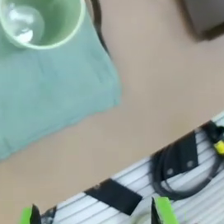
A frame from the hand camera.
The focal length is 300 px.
> Compared with pixel 202,68, is pixel 45,197 closer to the camera?
Yes.
> Depth reading at pixel 137,37, in cm?
The distance between the lens and pixel 137,37 is 52.4 cm.
> I need to know: is pixel 82,63 nearer the camera than pixel 136,104 is?
Yes.
> I need to know if pixel 221,33 is closer than 40 cm to the camera.
No.
